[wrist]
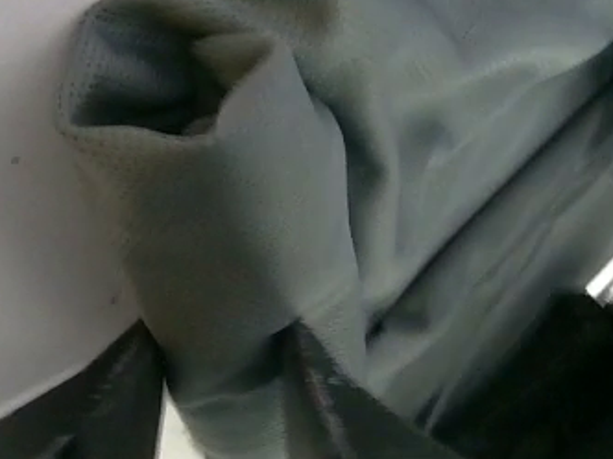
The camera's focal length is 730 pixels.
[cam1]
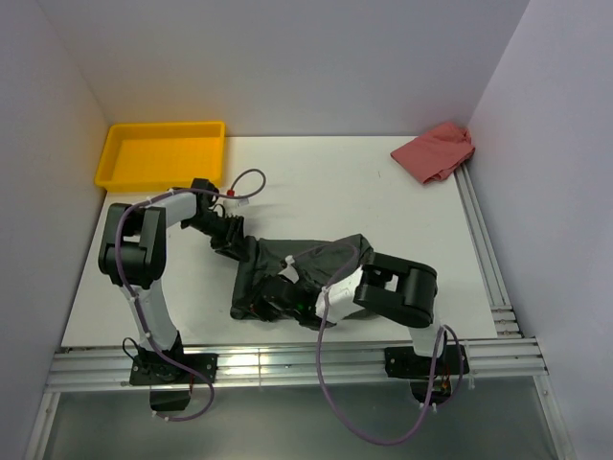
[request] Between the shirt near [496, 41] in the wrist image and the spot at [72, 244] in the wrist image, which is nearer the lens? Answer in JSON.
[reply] {"answer": "spot at [72, 244] in the wrist image"}
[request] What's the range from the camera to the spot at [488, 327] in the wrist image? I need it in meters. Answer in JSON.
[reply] {"answer_m": 0.253}
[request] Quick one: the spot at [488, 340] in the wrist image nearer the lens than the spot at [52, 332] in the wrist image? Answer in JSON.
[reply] {"answer": false}
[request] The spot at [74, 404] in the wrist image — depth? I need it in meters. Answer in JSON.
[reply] {"answer_m": 0.093}
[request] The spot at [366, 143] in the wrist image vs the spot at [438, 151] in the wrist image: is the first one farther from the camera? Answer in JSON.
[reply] {"answer": false}
